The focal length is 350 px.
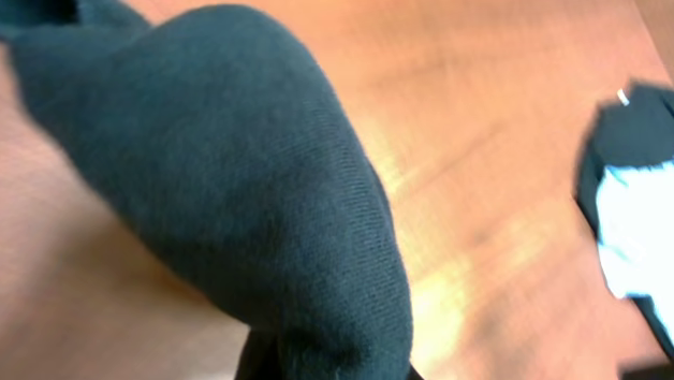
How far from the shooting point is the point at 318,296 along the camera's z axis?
0.232 ft

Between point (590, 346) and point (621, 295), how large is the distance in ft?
0.361

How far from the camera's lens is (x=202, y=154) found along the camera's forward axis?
79mm

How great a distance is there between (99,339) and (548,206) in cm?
49.5

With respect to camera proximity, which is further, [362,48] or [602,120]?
[602,120]

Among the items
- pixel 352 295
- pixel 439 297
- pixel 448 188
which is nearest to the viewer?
pixel 352 295

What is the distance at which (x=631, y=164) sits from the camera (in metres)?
0.556

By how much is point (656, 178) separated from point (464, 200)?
44.6 cm

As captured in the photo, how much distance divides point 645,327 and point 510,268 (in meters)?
0.291

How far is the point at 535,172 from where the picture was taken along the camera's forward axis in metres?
0.456

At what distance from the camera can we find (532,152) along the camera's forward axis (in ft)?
1.518

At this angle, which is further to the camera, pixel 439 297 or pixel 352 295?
pixel 439 297

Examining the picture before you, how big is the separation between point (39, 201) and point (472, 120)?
0.417 meters

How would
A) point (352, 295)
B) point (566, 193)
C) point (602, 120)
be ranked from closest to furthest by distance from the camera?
point (352, 295) < point (566, 193) < point (602, 120)

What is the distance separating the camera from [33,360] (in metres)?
0.202

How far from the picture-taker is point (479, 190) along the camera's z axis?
40.1 cm

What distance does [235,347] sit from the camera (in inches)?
9.90

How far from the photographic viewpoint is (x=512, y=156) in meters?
0.442

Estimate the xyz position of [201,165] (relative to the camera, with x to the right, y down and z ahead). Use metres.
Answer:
(-0.031, -0.005, 0.079)

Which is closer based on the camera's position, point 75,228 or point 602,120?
point 75,228

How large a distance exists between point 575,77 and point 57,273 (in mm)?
697

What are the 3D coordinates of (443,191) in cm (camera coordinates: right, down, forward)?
(11.5, 0.2, 37.5)

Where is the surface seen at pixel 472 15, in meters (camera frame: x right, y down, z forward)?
(0.183, -0.235, 0.466)
